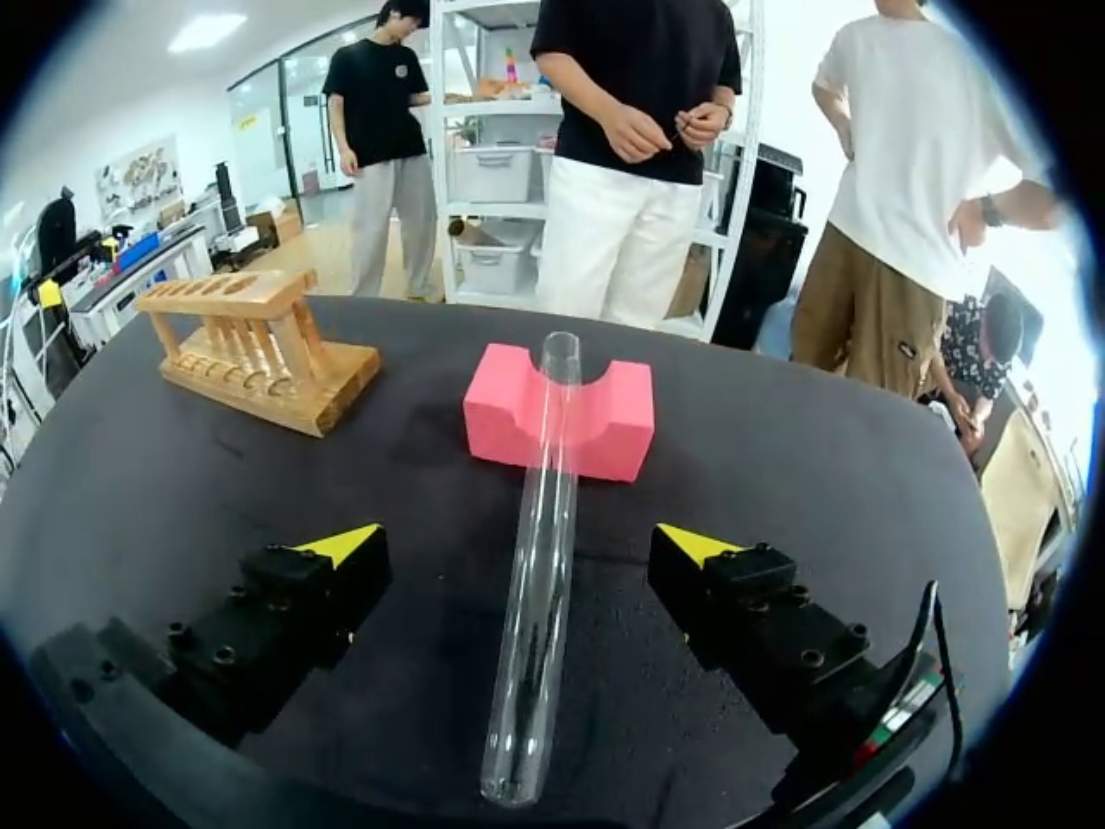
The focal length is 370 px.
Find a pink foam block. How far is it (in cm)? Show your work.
Position in the image: (606, 423)
Edge pixels: (465, 400), (653, 425)
Apparent size = √((653 − 465)² + (425 − 400)²) = 190 px
True size ≈ 7.8 cm
Distance from the camera = focal length × true size / apparent size = 370 × 7.8 / 190 = 15.2 cm
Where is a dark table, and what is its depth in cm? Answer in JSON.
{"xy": [827, 467], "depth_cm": 16.9}
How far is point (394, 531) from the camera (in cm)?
14.3
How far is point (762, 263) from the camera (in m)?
1.245
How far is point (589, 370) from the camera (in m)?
0.227
